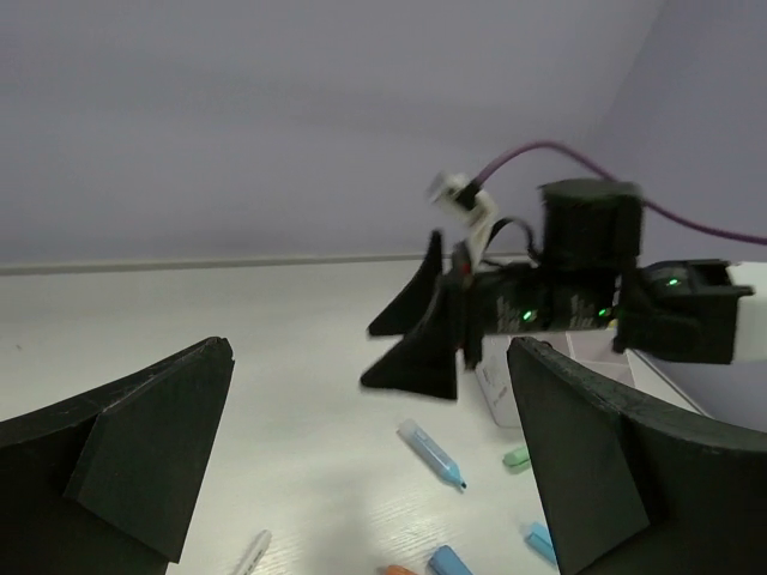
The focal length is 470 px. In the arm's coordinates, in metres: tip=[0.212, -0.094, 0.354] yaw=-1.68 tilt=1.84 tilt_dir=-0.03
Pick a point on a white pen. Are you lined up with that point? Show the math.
White pen: at (259, 545)
Spot straight below the gripper: below the picture
Error right in the picture ~ -0.023 m
Error up in the picture ~ 0.102 m
Picture right, in the arm's axes = (cos(yaw), sin(yaw)) = (cos(-1.68), sin(-1.68)) = (-0.109, -0.994)
Picture up, in the arm's axes = (-sin(yaw), cos(yaw)) = (0.994, -0.109)
Move = error right * picture right + error up * picture up = -0.023 * (-0.109, -0.994) + 0.102 * (0.994, -0.109) = (0.104, 0.012) m
Goal = tip + move = (0.212, -0.094) + (0.104, 0.012) = (0.316, -0.082) m
Length of the move = sqrt(0.104**2 + 0.012**2) = 0.105 m
Lined up (within 0.02 m)? 0.105 >= 0.02, so no
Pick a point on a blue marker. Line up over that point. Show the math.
Blue marker: at (414, 436)
Spot straight below the gripper: below the picture
Error right in the picture ~ 0.127 m
Error up in the picture ~ 0.247 m
Picture right, in the arm's axes = (cos(yaw), sin(yaw)) = (cos(-1.68), sin(-1.68)) = (-0.109, -0.994)
Picture up, in the arm's axes = (-sin(yaw), cos(yaw)) = (0.994, -0.109)
Move = error right * picture right + error up * picture up = 0.127 * (-0.109, -0.994) + 0.247 * (0.994, -0.109) = (0.232, -0.153) m
Goal = tip + move = (0.212, -0.094) + (0.232, -0.153) = (0.444, -0.247) m
Length of the move = sqrt(0.232**2 + (-0.153)**2) = 0.278 m
Lined up to begin with (within 0.02 m)? 0.278 >= 0.02, so no
